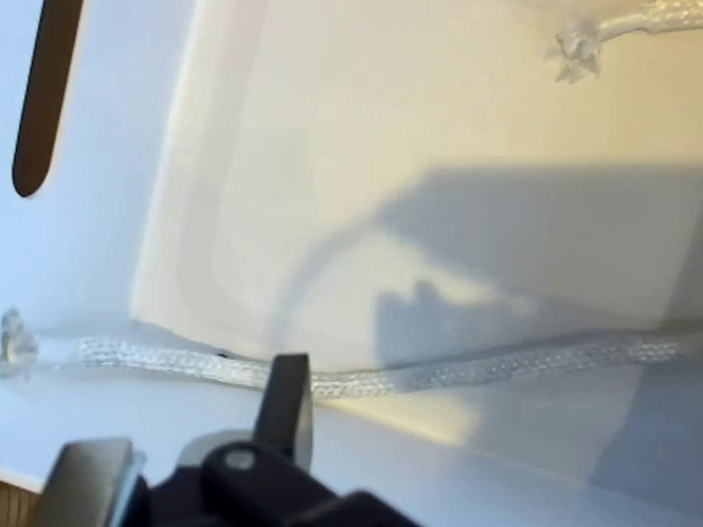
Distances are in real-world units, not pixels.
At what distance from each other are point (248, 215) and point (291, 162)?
37 mm

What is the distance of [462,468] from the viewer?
1.307 ft

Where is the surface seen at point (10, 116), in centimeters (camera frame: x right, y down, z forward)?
(-13.2, -5.6, 31.0)

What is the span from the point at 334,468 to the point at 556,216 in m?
0.165

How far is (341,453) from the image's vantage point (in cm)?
37.8

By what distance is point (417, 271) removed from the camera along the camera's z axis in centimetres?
40.3

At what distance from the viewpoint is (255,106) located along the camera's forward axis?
1.348ft

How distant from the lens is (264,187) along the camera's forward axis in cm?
41.5

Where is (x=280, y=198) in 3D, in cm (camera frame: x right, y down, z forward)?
(-3.7, -3.4, 41.4)

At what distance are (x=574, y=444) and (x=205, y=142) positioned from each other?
9.93 inches

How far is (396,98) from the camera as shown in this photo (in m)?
0.394

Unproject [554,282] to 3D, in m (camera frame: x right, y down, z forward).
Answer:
(0.103, 0.009, 0.389)

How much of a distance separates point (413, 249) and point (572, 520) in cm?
15.7

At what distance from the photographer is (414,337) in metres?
0.409

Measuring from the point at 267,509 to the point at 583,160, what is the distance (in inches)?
12.46

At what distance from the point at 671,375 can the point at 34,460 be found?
0.974 feet

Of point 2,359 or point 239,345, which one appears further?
point 239,345

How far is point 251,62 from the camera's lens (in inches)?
16.09

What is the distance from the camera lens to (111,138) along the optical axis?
0.385 m
